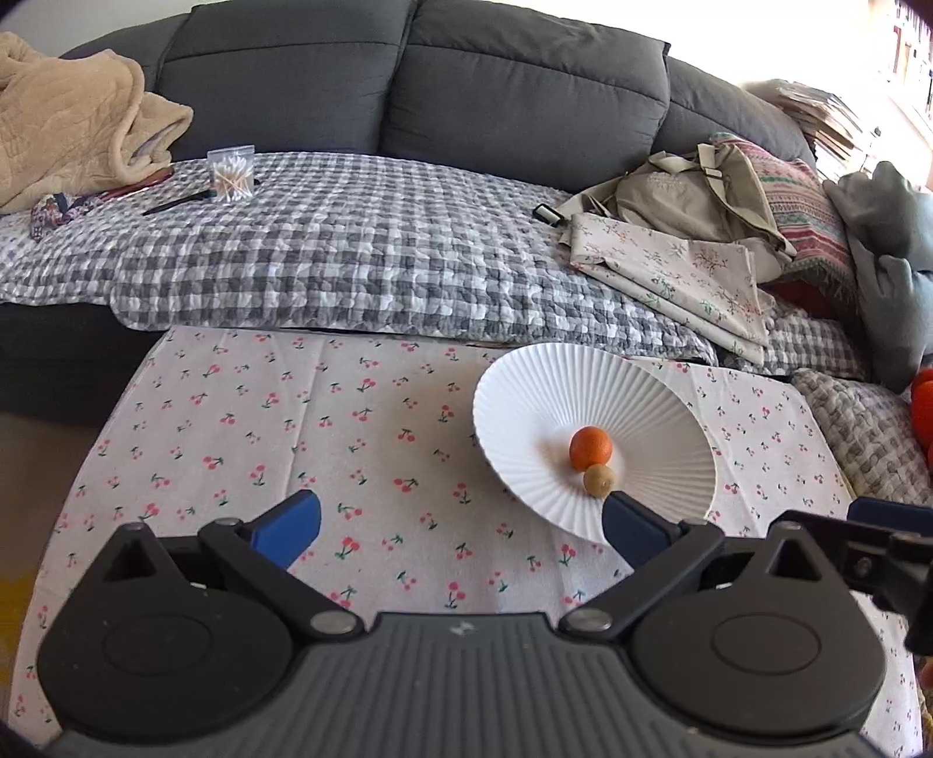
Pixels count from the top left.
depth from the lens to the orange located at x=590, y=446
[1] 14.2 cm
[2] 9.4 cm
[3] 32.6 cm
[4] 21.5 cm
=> [3] 32.6 cm
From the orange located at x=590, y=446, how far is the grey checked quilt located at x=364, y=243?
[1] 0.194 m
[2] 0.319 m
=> [2] 0.319 m
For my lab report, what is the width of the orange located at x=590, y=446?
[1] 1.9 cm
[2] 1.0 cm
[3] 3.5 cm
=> [3] 3.5 cm
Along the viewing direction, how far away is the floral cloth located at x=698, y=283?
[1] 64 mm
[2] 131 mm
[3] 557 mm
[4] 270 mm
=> [3] 557 mm
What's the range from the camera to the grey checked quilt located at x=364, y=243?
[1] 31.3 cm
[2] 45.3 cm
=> [2] 45.3 cm
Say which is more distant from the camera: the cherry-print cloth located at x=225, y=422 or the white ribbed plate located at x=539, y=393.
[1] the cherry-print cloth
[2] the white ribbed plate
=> [2] the white ribbed plate
